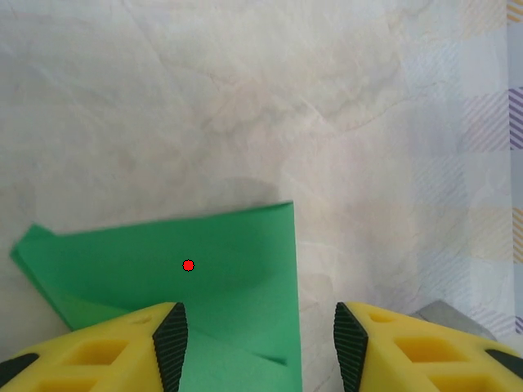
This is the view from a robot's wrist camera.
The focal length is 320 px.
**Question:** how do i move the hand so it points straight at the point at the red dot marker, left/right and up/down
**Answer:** left: 2.2 cm / up: 0.9 cm

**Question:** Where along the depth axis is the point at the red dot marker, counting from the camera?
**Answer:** 10.1 cm

